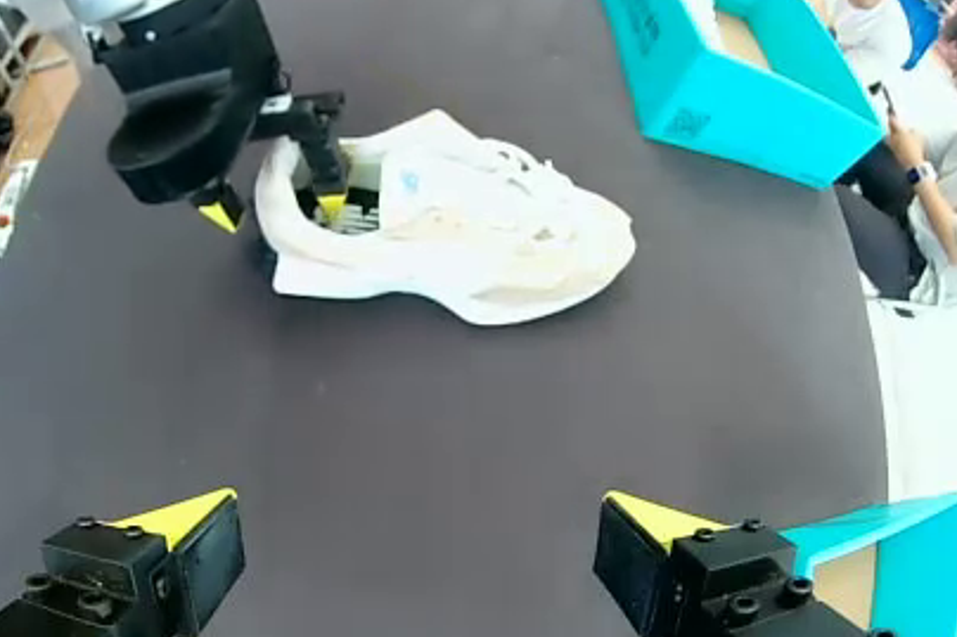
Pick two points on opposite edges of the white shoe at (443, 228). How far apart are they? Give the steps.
Real size ≈ 12.5 cm
Endpoints: (432, 298), (460, 125)
Size in pixels = √((460 − 432)² + (298 − 125)²) = 175 px
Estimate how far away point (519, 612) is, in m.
0.31
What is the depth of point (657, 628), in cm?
7.6
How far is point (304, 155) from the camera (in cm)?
28.1
